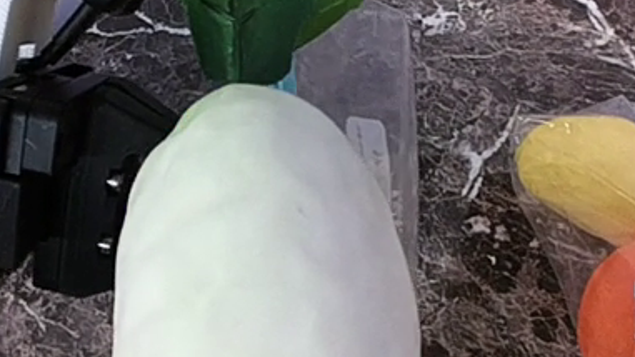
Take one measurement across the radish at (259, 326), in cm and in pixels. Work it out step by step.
True size ≈ 5.0 cm
Opposite edges: (116, 320), (419, 333)
Apparent size = √((419 - 116)² + (333 - 320)²) = 303 px
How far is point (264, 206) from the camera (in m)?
0.089
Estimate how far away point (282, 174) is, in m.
0.093
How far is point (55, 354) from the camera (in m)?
0.399
